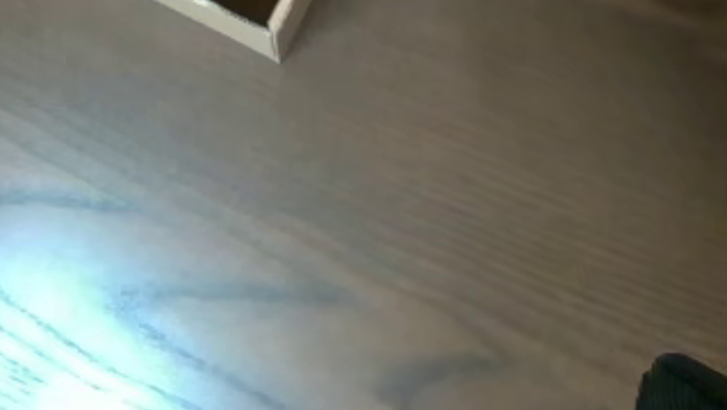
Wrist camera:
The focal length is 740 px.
(1) how far between the point at (33, 201) and the point at (244, 317)
[inches] Round it.
Solution: 5 inches
(2) In the actual world, the point at (308, 92) is how far from the point at (559, 181)? [inches] Round it.
Solution: 5 inches
(3) Tell me the distance from the camera to the point at (244, 317). [inches] Round it.
Solution: 14 inches
(4) Can you tell if the point at (561, 17) is more than 7 inches away from the camera?
Solution: yes
(5) Estimate depth: the point at (340, 108). [inches] Round it.
Solution: 14 inches
(6) what depth is the point at (559, 181) at
[inches] Round it.
Solution: 15 inches
(7) If you measured straight from the point at (340, 108) to the point at (46, 146) with a ruler, what would you get? [inches] Round it.
Solution: 6 inches
